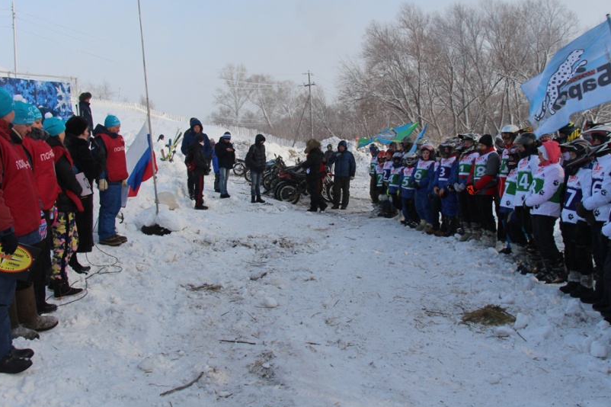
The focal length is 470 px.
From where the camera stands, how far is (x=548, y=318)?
4598mm

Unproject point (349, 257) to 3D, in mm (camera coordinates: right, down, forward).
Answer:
(712, 860, 7584)

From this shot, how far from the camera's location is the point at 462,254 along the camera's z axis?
285 inches

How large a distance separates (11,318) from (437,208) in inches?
285

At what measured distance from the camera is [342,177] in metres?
13.1

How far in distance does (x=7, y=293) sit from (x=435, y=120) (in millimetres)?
41391

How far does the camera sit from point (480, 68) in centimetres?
3840

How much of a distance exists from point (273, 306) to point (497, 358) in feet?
7.88

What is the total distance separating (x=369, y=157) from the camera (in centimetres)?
3648

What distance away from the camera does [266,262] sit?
23.7 feet

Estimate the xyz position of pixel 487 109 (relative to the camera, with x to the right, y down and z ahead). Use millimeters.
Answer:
(15670, -8111, 39503)

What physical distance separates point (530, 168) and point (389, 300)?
262cm

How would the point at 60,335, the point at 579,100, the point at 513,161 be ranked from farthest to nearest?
the point at 513,161, the point at 579,100, the point at 60,335

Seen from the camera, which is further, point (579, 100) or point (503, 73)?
point (503, 73)

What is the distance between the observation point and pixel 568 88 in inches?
220

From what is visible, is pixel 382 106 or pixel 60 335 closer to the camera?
pixel 60 335

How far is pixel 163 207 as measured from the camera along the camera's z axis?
351 inches

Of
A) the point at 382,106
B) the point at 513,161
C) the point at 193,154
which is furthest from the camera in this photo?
the point at 382,106

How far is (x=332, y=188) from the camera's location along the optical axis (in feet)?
45.7

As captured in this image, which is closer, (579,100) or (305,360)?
(305,360)

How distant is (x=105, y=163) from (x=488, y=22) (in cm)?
3793

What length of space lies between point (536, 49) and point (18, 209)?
125ft

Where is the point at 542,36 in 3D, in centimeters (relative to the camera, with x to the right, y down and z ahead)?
(1805, -1270, 3453)
